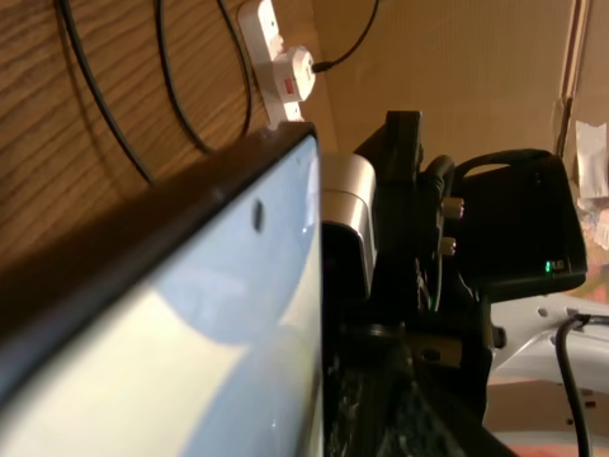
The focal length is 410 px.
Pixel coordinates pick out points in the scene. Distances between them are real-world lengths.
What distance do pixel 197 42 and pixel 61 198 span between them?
20.2 cm

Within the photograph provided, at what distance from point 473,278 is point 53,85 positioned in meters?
0.229

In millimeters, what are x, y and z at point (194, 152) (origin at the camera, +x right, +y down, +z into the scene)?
(-91, -62, 339)

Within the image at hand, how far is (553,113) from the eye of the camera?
2.503 ft

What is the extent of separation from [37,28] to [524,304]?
0.315 metres

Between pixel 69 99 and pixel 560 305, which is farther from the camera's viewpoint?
pixel 560 305

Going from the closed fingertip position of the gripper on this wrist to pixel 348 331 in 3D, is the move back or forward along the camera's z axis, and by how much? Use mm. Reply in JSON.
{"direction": "forward", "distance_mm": 52}

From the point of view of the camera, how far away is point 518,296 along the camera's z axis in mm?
189

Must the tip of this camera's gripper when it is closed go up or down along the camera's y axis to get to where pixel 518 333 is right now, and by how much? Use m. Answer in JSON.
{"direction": "down", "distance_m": 0.030}

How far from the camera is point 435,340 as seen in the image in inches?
5.84

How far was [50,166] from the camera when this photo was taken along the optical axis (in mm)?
206

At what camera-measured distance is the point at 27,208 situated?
193 mm

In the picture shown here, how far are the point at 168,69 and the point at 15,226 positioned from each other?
168mm

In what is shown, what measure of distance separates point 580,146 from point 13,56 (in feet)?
2.946

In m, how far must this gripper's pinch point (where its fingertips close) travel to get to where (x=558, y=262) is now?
0.137

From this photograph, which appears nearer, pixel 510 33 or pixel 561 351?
pixel 561 351

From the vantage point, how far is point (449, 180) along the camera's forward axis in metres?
0.177

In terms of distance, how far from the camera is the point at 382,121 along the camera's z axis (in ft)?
2.731

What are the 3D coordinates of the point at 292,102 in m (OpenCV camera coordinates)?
(-0.014, -0.144, 0.471)

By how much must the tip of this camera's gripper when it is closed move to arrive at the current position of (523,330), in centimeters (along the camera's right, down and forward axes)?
(13.7, 2.9, 15.9)

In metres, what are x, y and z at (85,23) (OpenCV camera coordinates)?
(-0.125, -0.117, 0.233)

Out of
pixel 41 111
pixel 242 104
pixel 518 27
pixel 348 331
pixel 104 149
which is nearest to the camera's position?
pixel 348 331

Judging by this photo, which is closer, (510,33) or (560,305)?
(560,305)

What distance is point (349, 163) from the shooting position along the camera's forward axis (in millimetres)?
114

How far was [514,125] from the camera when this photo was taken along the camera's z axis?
78.7 cm

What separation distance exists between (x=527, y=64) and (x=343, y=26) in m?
0.330

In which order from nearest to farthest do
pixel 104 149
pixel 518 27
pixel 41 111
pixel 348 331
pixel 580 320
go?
1. pixel 348 331
2. pixel 41 111
3. pixel 104 149
4. pixel 580 320
5. pixel 518 27
